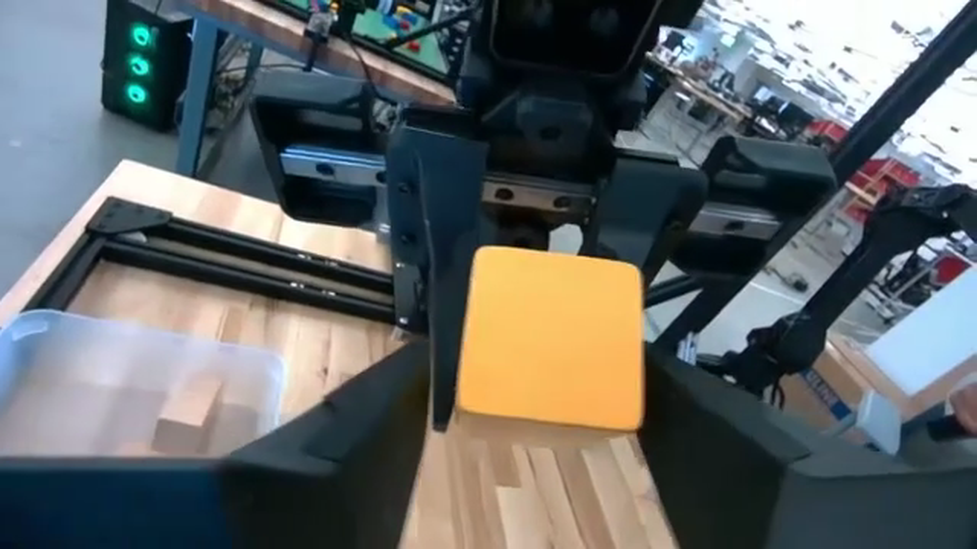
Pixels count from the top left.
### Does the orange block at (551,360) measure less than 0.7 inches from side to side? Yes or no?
no

